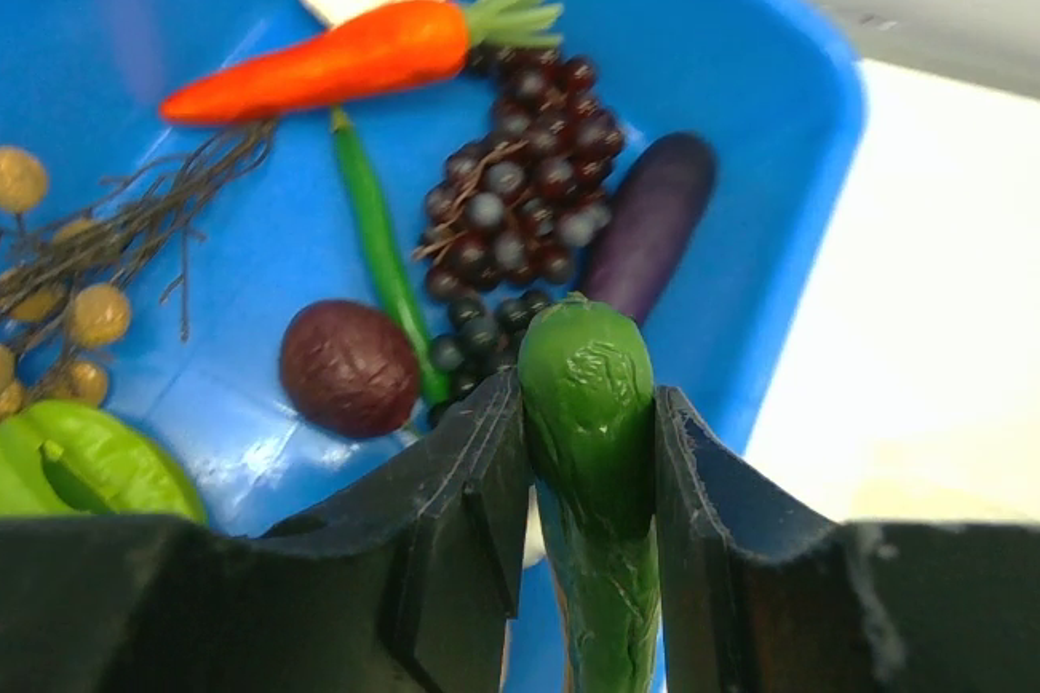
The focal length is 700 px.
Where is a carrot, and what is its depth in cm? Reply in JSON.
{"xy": [395, 50], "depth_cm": 32.3}
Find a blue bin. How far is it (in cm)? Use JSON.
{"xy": [85, 15], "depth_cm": 24.1}
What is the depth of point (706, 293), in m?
0.339
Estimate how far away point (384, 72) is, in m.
0.328
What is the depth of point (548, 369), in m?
0.129
